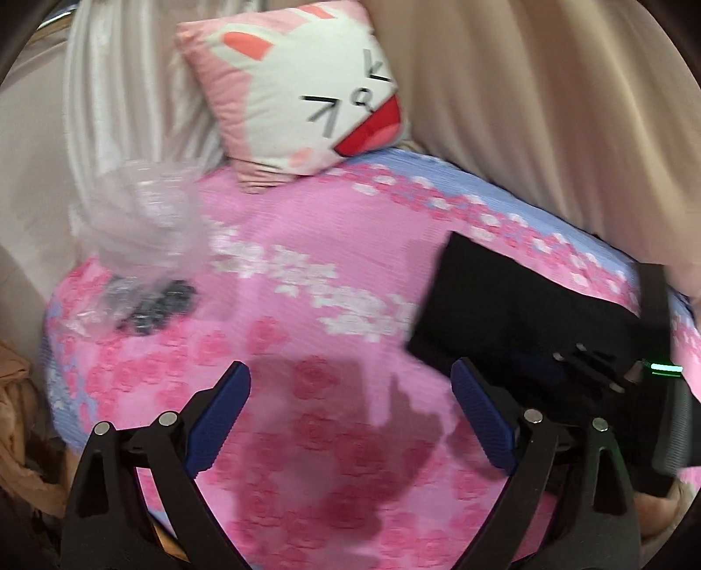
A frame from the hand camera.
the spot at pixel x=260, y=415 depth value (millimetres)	174
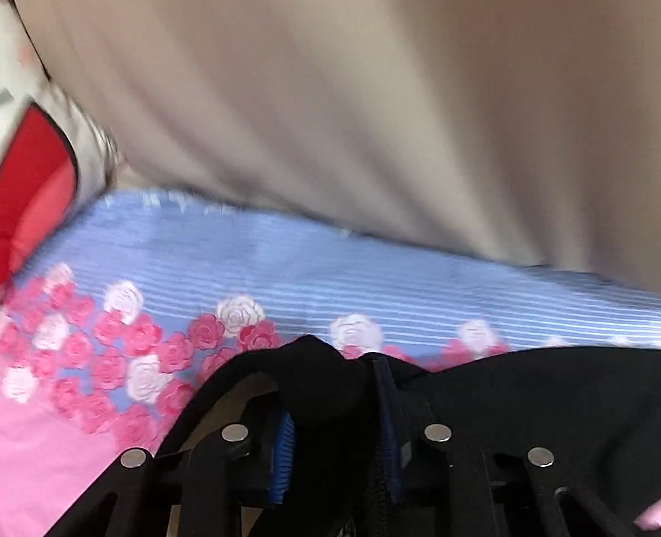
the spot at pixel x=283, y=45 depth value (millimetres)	161
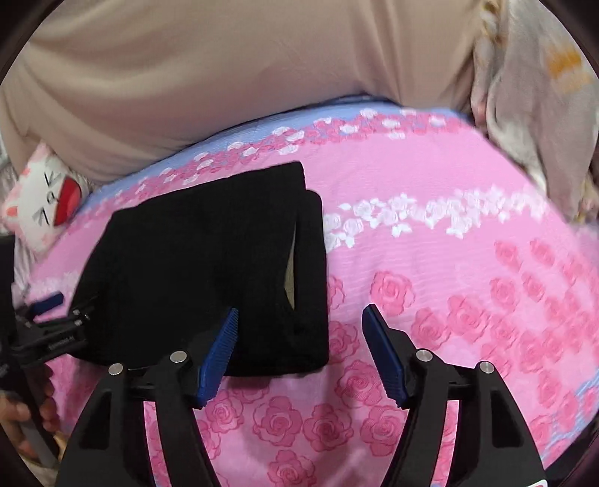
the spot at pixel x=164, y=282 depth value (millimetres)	178
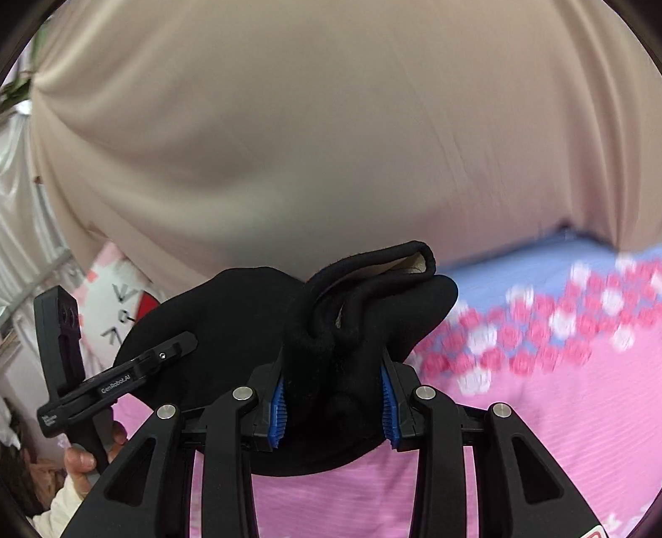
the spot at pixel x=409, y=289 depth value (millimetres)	143
